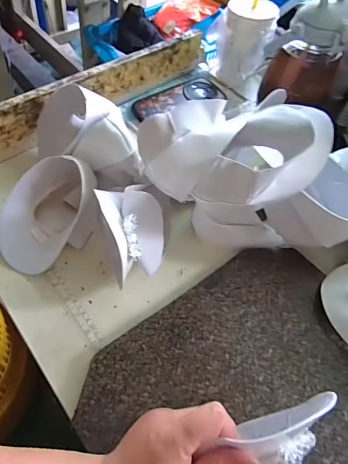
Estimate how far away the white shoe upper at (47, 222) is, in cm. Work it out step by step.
Edges: (47, 157), (47, 270)
Real span ≈ 15.2 cm
Span in pixels = 270 - 157 = 113 px
Focal length ≈ 360 px
Distance from the camera = focal length * real span / span in pixels = 360 * 15.2 / 113 = 48.4 cm
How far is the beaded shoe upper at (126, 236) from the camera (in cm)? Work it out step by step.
Edges: (122, 191), (122, 287)
Real span ≈ 11.8 cm
Span in pixels = 287 - 191 = 96 px
Distance from the camera = focal length * real span / span in pixels = 360 * 11.8 / 96 = 44.2 cm
